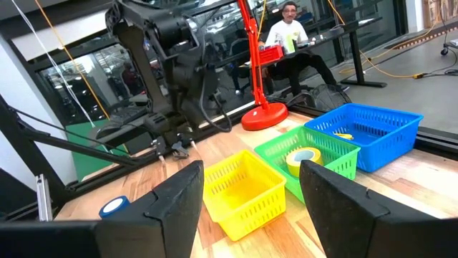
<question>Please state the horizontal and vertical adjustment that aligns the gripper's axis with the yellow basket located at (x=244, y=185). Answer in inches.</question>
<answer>Go 0.4 in to the right and 7.7 in down.</answer>
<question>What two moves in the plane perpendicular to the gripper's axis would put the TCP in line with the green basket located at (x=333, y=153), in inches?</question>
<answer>The alignment correction needed for the green basket located at (x=333, y=153) in the gripper's frame is 6.1 in to the right and 4.6 in down.</answer>
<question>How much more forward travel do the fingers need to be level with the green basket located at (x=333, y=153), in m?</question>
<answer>About 0.251 m, forward only.</answer>
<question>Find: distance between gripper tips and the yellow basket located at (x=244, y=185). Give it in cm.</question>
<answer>roughly 33.9 cm</answer>
